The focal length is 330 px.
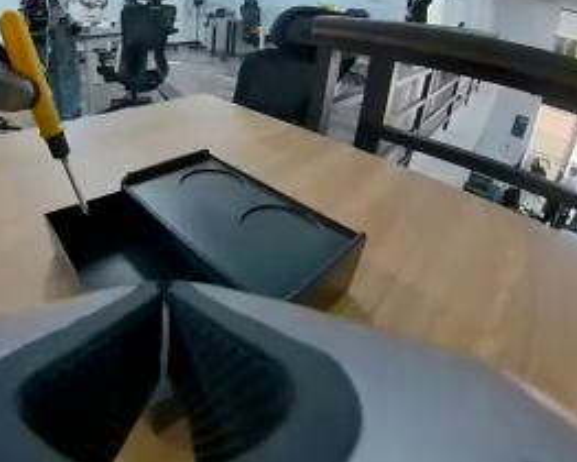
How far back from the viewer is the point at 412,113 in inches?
70.08

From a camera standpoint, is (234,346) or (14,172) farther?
(14,172)

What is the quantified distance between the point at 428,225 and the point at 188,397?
49.6cm

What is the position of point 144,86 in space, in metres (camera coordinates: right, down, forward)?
(-1.090, -1.100, 2.258)

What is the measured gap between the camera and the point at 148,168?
0.381 meters

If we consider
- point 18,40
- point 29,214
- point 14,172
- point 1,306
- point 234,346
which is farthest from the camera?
point 14,172

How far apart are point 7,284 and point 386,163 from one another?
676mm

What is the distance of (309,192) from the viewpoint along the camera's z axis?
565 millimetres

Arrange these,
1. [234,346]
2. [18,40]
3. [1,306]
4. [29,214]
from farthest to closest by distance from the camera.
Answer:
[29,214], [1,306], [18,40], [234,346]

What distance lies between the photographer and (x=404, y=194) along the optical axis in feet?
2.003

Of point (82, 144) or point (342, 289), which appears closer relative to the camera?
point (342, 289)

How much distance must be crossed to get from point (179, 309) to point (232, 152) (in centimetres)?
56.8

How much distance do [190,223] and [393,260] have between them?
0.267 meters

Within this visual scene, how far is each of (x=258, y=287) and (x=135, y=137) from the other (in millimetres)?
498

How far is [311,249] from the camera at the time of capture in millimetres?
344

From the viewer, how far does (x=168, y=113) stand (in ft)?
2.539

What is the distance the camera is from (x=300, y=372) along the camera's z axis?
0.265 feet

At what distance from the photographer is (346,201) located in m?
0.564

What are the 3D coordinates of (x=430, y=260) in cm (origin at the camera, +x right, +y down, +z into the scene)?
(18.7, 4.4, 47.3)

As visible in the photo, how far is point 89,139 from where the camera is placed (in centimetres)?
58.3

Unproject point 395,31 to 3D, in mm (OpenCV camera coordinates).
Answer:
(254, -397, 651)

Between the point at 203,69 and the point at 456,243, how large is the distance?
15.622 feet

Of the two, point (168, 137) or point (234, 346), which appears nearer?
point (234, 346)
